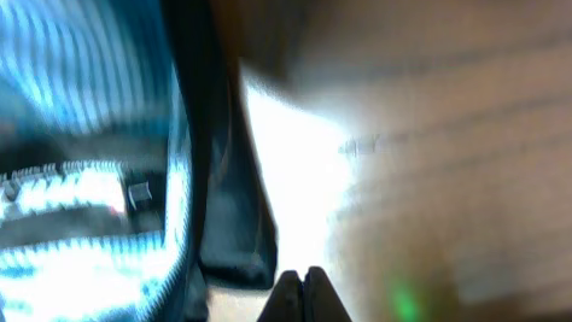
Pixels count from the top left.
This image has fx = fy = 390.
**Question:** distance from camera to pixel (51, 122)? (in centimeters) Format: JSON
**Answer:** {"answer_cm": 11.5}

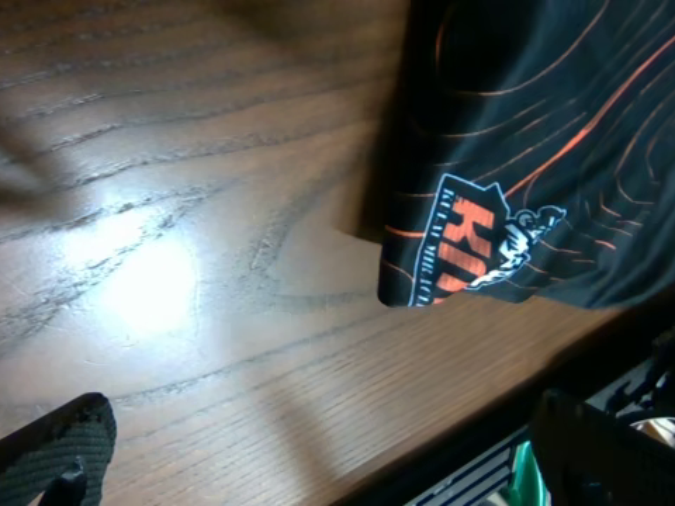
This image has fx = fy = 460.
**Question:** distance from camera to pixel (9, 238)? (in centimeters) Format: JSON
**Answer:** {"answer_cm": 11.8}

